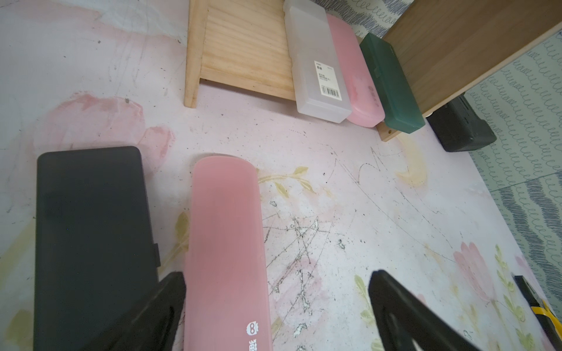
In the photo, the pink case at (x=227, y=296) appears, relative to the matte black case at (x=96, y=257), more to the right.
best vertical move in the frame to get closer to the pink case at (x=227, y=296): down
